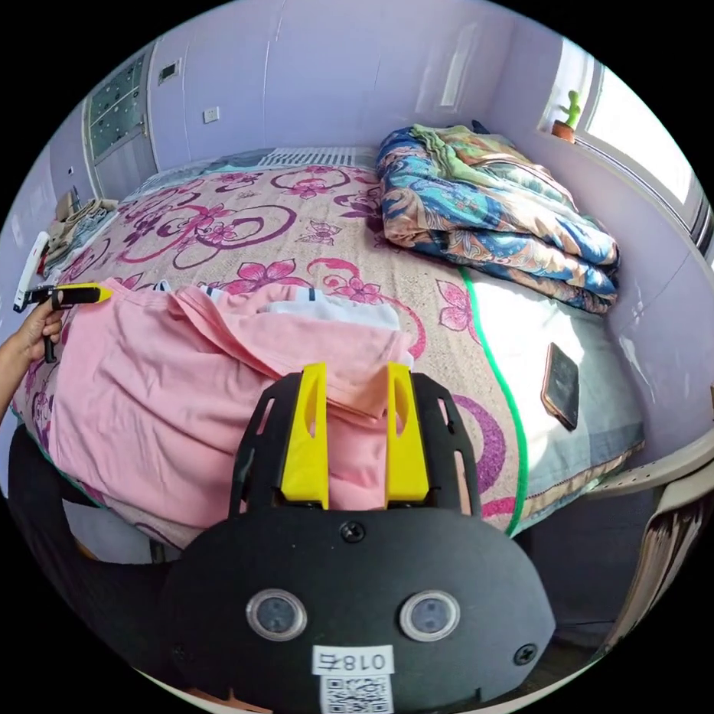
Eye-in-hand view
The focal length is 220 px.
What is the true 3D distance from the spot at <533, 338> to the spot at <521, 423>?
[A] 103 millimeters [B] 207 millimeters [C] 416 millimeters
B

Between the spot at <525, 391> and the spot at <401, 204>, how far is it?
[A] 183 millimeters [B] 272 millimeters [C] 404 millimeters
C

how far away is the spot at <525, 391> from the camera in this shot
[A] 105 millimeters [B] 279 millimeters [C] 454 millimeters [D] 171 millimeters
B

From this vantage point, how far off is the spot at <533, 338>?
[A] 604 millimeters [B] 350 millimeters
B

Which sits further from the lens, the spot at <521, 423> or the spot at <422, 301>?
[A] the spot at <521, 423> [B] the spot at <422, 301>
B

